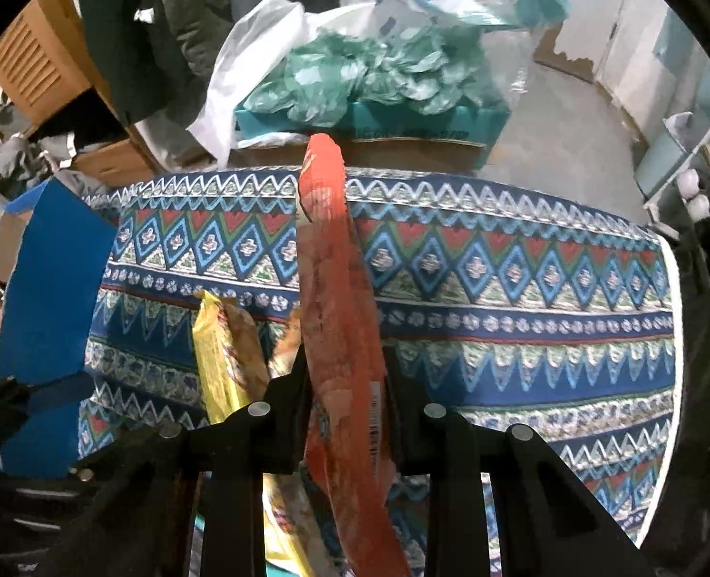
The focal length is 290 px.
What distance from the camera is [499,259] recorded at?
21.0 centimetres

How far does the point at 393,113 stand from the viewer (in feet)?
0.928

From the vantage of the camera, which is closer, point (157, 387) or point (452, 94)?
point (157, 387)

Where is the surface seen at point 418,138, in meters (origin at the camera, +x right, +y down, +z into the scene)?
(0.080, -0.187, 0.329)

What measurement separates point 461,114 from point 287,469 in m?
0.365

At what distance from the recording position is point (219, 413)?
0.138 metres

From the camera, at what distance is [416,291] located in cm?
21.3

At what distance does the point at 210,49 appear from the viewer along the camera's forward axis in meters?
0.266

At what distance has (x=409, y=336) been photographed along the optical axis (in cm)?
20.7

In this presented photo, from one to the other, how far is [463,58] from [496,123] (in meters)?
0.111

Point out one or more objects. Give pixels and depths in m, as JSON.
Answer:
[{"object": "orange snack packet", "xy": [344, 335], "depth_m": 0.080}, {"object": "patterned cloth", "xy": [524, 307], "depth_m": 0.203}]

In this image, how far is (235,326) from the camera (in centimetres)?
15.5

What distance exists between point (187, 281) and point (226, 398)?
4.99 inches

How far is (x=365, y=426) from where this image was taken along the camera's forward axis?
3.07 inches

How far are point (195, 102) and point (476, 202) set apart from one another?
47.4 cm

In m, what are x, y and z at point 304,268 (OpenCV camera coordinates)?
(-0.016, -0.006, 0.092)

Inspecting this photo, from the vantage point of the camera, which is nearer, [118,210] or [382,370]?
[382,370]

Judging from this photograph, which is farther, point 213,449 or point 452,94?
point 452,94
